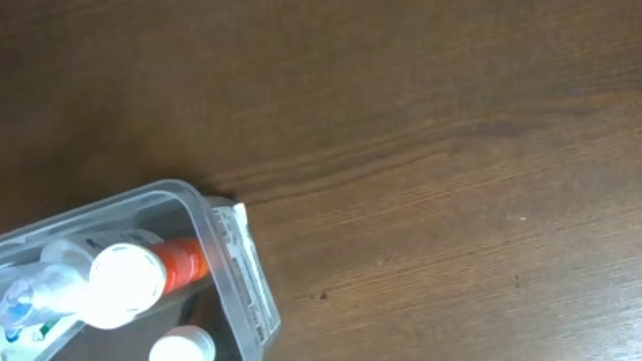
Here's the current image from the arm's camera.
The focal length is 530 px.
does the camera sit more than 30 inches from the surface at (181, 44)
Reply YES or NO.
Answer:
NO
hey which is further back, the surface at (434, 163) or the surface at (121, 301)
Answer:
The surface at (434, 163)
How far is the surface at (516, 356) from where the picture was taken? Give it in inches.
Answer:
14.3 inches
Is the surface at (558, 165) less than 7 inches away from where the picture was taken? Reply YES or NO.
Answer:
NO
